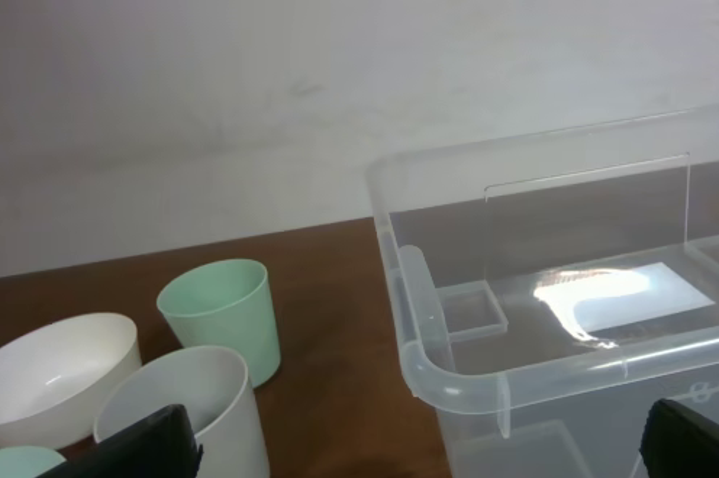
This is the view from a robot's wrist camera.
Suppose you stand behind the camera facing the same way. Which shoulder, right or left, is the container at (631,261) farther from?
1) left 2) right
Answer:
1
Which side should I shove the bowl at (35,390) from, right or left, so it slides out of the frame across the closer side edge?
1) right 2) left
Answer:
1
